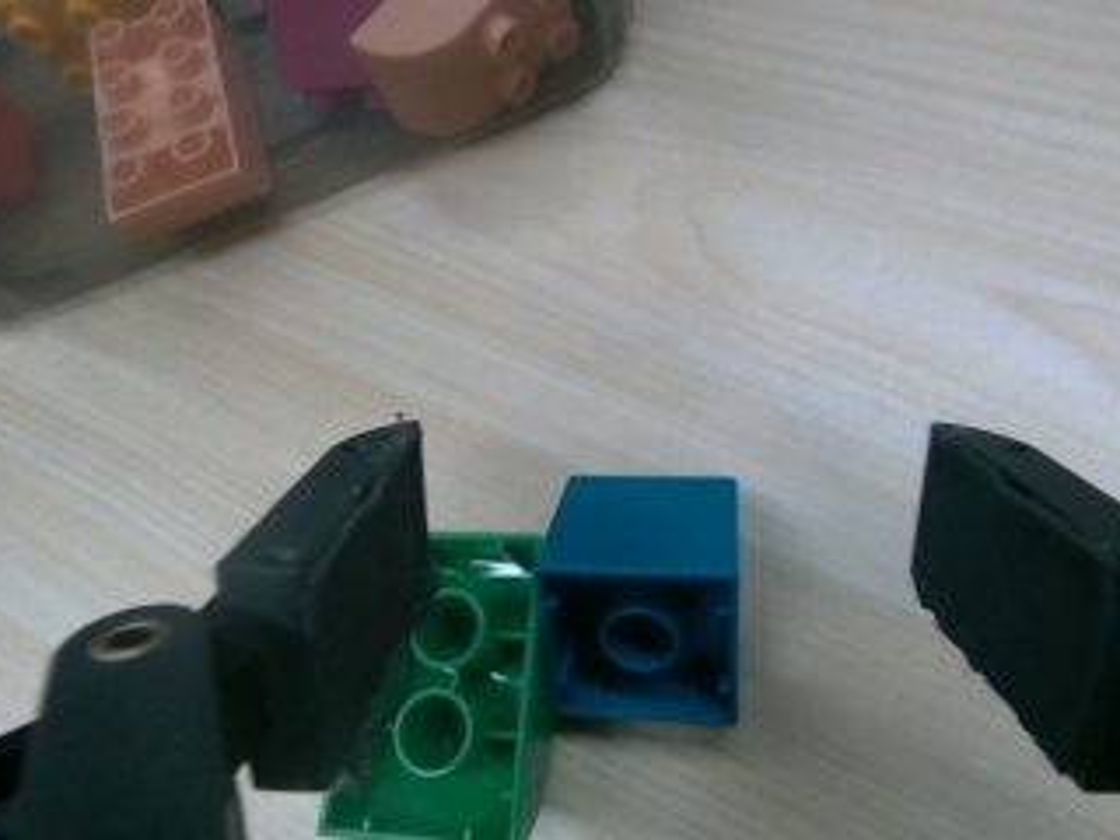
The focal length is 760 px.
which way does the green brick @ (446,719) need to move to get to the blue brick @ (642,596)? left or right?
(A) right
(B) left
(A) right
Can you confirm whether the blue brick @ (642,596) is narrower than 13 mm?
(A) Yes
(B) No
(B) No
